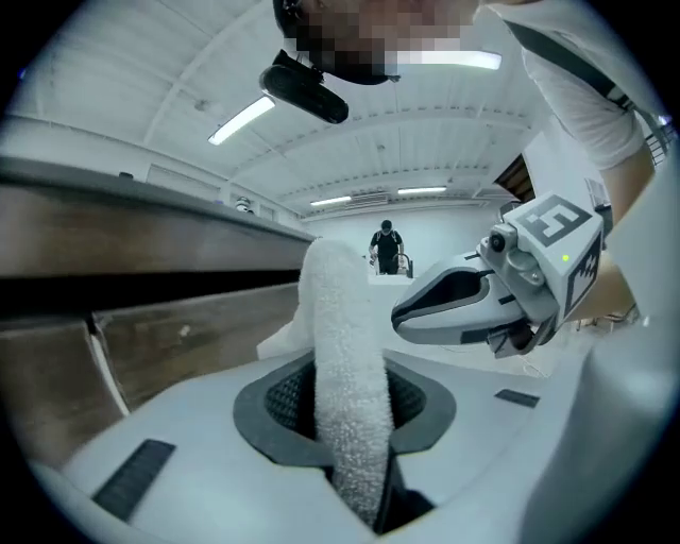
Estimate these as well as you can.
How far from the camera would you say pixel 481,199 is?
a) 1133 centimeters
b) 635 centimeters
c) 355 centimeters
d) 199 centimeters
c)
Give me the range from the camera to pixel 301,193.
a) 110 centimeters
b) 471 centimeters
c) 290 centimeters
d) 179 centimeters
b)
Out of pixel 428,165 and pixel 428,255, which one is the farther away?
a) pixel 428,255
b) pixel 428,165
a)
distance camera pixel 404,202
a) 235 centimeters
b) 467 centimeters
b)
